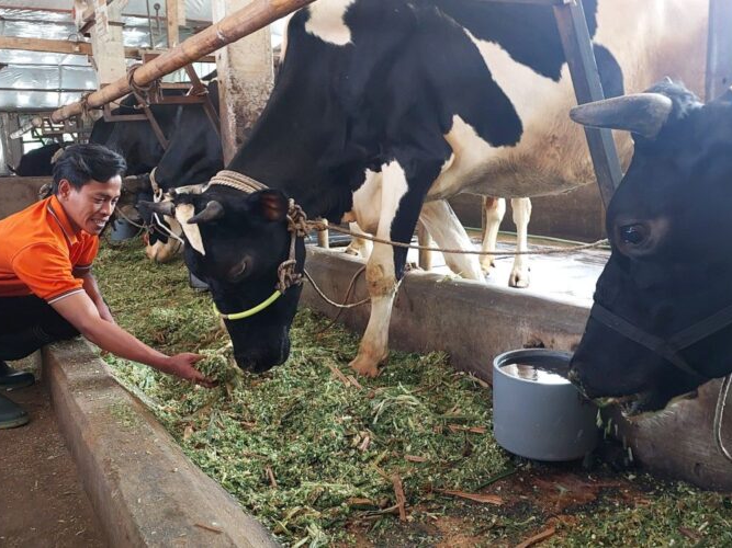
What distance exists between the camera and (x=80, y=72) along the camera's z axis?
53.3ft

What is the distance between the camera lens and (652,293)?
1523mm

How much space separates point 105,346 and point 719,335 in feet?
7.14

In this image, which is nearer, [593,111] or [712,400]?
[593,111]

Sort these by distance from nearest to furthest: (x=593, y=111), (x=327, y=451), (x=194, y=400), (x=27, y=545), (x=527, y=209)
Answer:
(x=593, y=111)
(x=27, y=545)
(x=327, y=451)
(x=194, y=400)
(x=527, y=209)

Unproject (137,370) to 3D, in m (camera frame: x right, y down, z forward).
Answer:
(-1.16, 0.49, 3.17)

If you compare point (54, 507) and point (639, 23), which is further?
point (639, 23)

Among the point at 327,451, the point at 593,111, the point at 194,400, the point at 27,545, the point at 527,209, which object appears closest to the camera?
the point at 593,111

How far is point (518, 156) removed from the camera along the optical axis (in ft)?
10.9

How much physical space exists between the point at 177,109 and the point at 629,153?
5141mm

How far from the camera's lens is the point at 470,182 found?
3.50m

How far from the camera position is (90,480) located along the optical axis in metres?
2.06

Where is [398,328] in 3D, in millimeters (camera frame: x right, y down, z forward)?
(189, 311, 3566)

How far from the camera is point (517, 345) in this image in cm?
281

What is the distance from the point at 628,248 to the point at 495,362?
98 centimetres

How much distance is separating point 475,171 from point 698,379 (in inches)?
77.7

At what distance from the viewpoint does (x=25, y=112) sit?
21.8 metres

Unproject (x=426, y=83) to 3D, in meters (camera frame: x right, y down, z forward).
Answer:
(0.31, -0.98, 3.20)

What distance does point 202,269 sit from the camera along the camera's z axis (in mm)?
2772

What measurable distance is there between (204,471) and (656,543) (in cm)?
149

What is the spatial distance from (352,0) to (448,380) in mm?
1980

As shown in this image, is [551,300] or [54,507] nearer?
[54,507]

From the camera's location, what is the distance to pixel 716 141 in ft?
4.42
